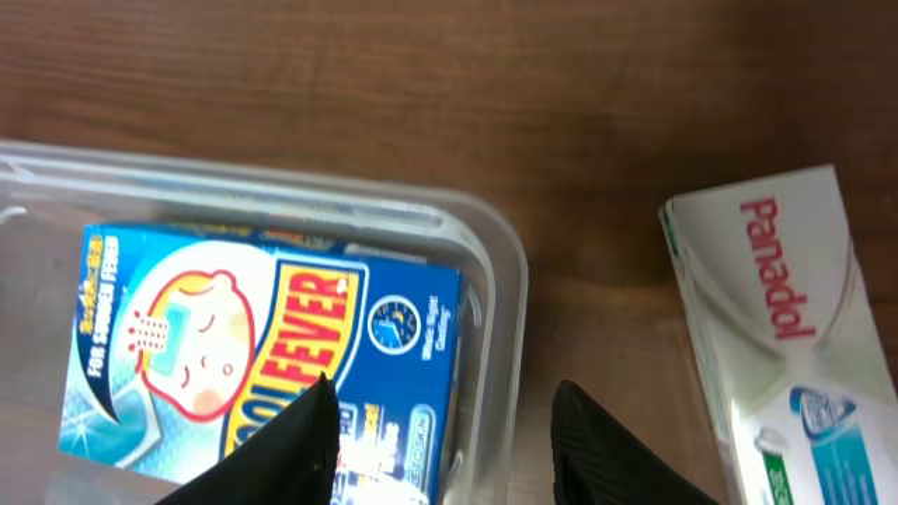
1. Is the white Panadol cardboard box at (800, 392) neither right of the centre nor in the exact middle of the photo?
no
2. Dragging the white Panadol cardboard box at (800, 392) to the right in the image: away from the centre or toward the centre?
away from the centre
3. To centre the container at (70, 188), which direction would be counterproductive to pan, left or right?
right
